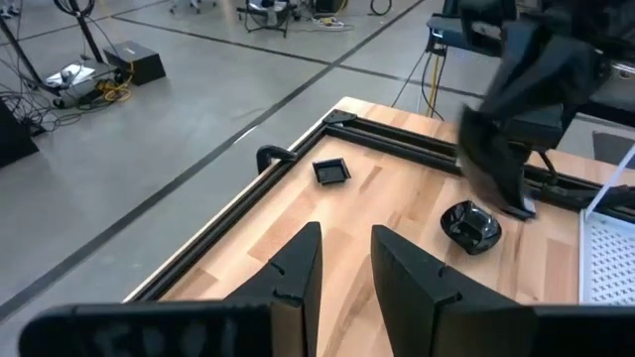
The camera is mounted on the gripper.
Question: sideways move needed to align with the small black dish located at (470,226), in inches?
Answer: Something like 8.6 inches right.

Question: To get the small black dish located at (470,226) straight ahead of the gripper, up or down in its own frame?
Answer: The gripper should go down.

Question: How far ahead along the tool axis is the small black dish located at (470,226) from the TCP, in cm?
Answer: 33.9 centimeters from the fingertips.

